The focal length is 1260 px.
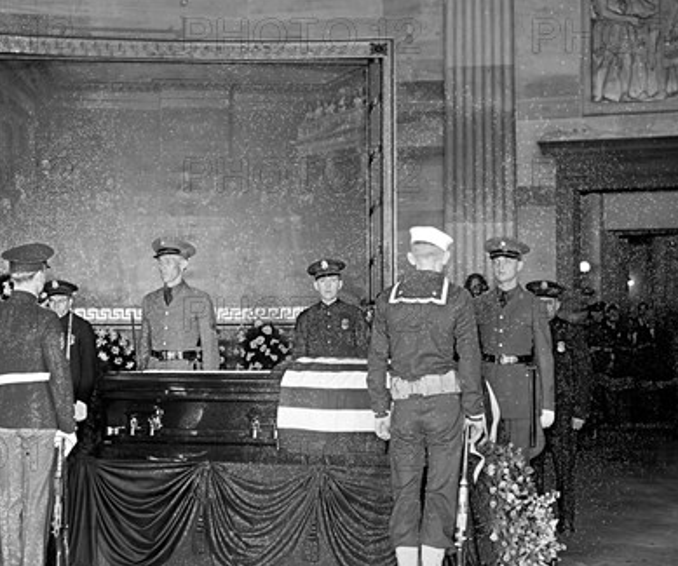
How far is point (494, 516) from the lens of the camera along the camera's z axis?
6201mm

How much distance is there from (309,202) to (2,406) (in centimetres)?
804

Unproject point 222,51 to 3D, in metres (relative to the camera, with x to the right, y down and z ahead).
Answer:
(-1.29, -2.56, 14.06)

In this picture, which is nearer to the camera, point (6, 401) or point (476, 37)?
point (6, 401)

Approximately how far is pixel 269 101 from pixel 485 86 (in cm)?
240

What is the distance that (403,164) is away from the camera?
45.9ft

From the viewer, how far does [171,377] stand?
22.7 ft

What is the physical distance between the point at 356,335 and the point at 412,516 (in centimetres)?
254

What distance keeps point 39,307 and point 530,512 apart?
8.86ft

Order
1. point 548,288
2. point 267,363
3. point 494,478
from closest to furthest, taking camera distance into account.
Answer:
point 494,478 → point 548,288 → point 267,363

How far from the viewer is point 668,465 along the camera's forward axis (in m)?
11.2

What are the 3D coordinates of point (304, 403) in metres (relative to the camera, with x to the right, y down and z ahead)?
(-0.18, 0.62, 6.52)

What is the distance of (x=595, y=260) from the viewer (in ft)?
60.3

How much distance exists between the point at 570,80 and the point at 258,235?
3820 millimetres

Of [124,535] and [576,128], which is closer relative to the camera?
[124,535]

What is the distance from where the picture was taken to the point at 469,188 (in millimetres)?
13706

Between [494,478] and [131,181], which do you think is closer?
[494,478]

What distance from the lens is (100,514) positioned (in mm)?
6751

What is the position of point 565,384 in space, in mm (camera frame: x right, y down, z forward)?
(1523, 680, 8469)

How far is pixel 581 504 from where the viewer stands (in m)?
9.21

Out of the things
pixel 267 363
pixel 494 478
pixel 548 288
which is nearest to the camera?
pixel 494 478

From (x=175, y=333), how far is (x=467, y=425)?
9.73ft

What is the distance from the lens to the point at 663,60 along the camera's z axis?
13.7 metres
